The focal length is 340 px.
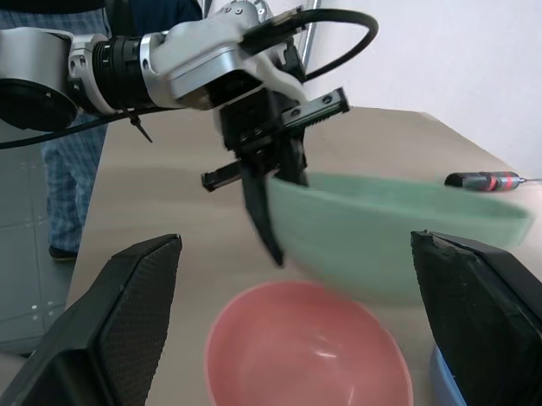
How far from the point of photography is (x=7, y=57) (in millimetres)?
245

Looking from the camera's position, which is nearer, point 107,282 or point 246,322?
point 107,282

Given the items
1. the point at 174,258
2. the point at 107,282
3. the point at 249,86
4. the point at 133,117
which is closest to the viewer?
the point at 107,282

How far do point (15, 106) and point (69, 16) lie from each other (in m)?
0.610

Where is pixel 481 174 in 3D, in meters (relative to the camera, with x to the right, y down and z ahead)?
(0.362, -0.048, 0.585)

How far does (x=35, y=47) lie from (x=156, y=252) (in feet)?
0.856

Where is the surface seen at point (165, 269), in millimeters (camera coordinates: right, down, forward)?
(-28, 17, 88)

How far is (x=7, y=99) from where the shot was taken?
0.832 feet

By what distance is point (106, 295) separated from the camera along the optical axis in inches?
2.53

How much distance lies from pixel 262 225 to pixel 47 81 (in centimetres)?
20.0

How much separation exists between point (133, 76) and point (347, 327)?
26.4 centimetres

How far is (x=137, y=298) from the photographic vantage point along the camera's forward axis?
69 millimetres

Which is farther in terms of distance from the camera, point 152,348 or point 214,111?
point 214,111

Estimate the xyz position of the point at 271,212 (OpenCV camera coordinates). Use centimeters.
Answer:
(0.0, 0.6, 20.5)

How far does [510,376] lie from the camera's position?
0.200 feet

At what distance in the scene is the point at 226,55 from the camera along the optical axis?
19.1cm

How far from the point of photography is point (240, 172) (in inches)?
9.03

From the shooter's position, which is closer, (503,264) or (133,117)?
(503,264)

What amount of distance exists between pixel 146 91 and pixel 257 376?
23.5 cm

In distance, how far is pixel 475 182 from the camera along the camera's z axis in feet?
1.891

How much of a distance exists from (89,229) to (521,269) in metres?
0.369

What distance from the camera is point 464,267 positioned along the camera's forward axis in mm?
74

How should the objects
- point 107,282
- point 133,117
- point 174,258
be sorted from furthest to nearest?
point 133,117, point 174,258, point 107,282
